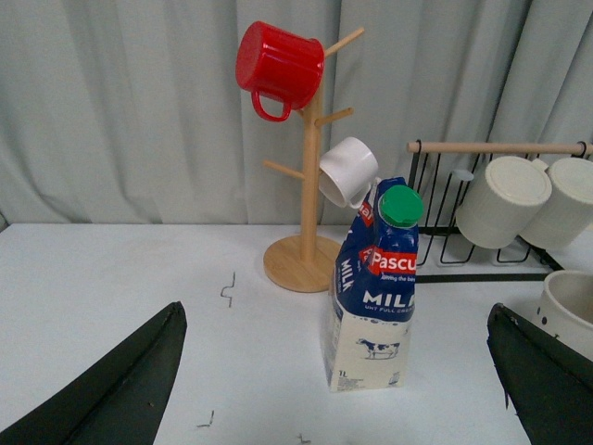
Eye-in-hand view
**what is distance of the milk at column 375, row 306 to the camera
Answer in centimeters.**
28.6

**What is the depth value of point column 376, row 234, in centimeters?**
27.8

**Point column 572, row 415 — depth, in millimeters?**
73

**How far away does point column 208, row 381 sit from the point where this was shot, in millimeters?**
375

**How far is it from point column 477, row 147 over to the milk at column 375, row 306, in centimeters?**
30.2

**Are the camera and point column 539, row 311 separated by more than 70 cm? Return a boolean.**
False

